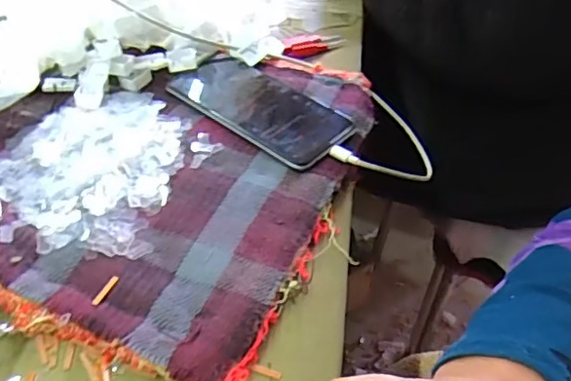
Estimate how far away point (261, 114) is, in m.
0.472
